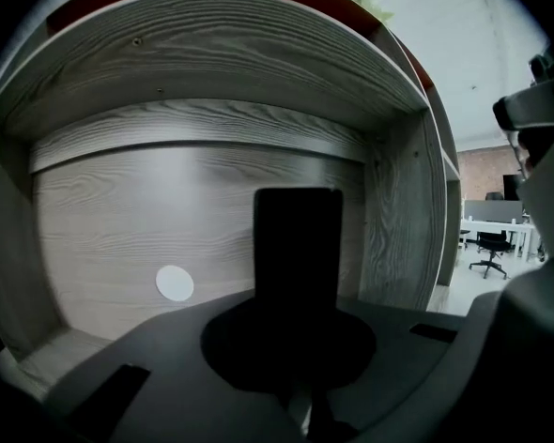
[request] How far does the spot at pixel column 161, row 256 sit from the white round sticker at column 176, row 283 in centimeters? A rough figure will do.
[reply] 3
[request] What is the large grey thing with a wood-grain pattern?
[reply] It is a shelf unit with a wood-grain finish.
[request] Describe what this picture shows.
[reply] A wide-angle view looks into a grey wood-grain shelf compartment with a white round spot inside, with dark gripper parts in front and an office with a desk and chair off to the right.
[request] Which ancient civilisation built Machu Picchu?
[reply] The Inca
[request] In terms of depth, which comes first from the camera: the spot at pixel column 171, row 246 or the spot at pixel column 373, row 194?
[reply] spot at pixel column 171, row 246
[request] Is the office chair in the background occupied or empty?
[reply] The office chair is empty.
